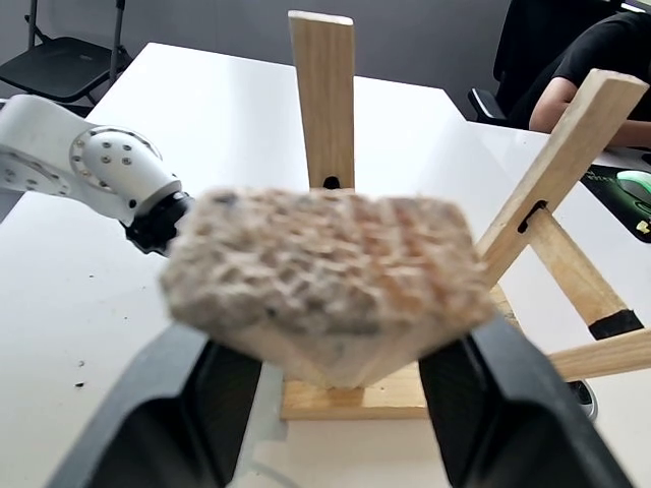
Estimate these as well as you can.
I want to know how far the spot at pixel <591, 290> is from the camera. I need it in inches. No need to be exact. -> roughly 6 inches
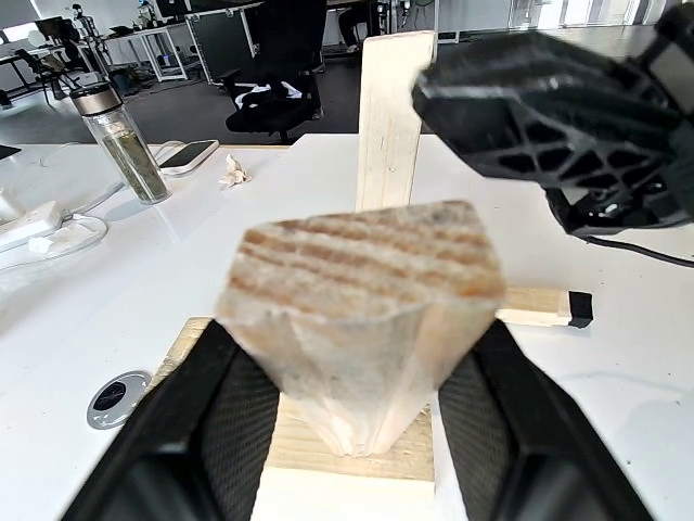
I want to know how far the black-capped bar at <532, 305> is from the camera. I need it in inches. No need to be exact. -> roughly 11 inches
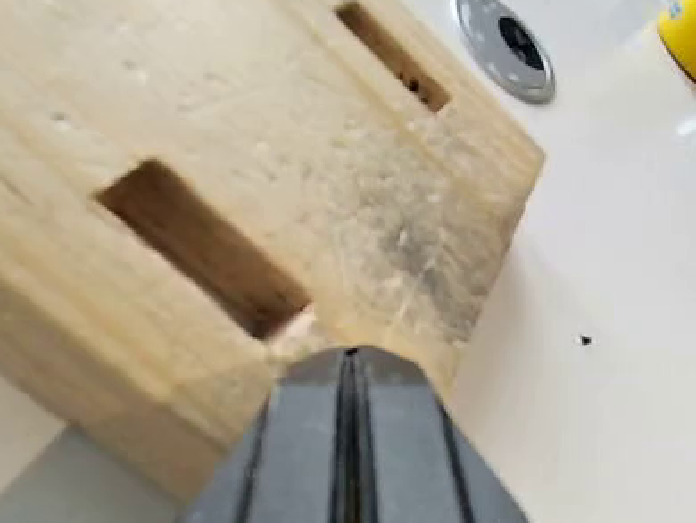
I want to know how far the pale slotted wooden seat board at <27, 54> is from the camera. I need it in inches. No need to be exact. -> roughly 4 inches
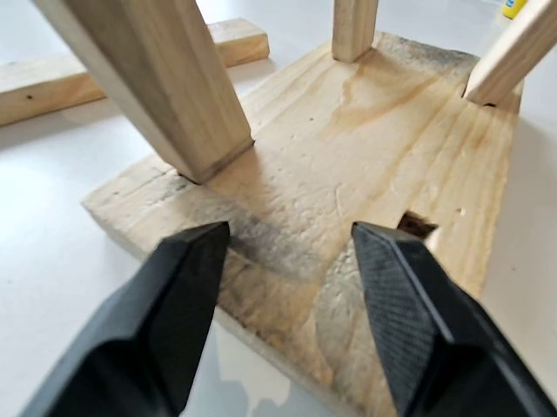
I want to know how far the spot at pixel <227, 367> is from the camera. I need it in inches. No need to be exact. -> roughly 4 inches
